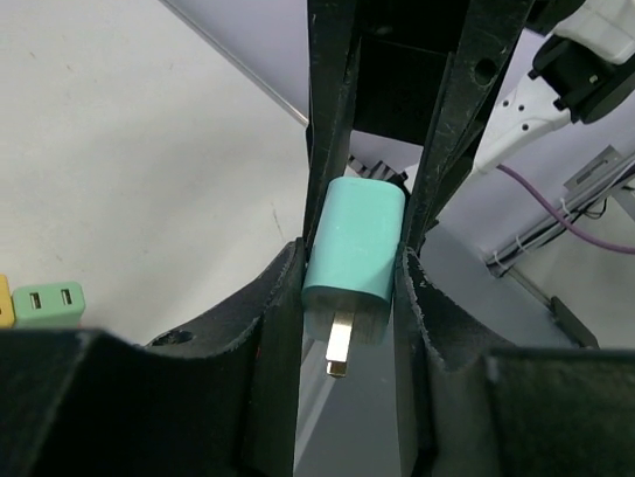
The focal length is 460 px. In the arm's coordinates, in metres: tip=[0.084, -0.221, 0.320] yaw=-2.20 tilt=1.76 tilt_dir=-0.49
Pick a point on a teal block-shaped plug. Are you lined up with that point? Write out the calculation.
Teal block-shaped plug: at (50, 305)
Going straight down, the gripper lands at: (353, 254)
Error right in the image ≈ -0.088 m
Error up in the image ≈ 0.088 m (as if seen from straight overhead; perspective puts the point's pixel below the landing spot)
Image right, in the arm's axes = (cos(yaw), sin(yaw)) = (cos(-2.20), sin(-2.20)) = (-0.589, -0.808)
Image up, in the arm's axes = (-sin(yaw), cos(yaw)) = (0.808, -0.589)
Move = error right · image right + error up · image up = -0.088 · (-0.589, -0.808) + 0.088 · (0.808, -0.589) = (0.123, 0.019) m
New position = tip + move = (0.084, -0.221) + (0.123, 0.019) = (0.207, -0.202) m
Length of the move = √(0.123² + 0.019²) = 0.124 m
Lined up (within 0.02 m)? 0.124 ≥ 0.02, so no
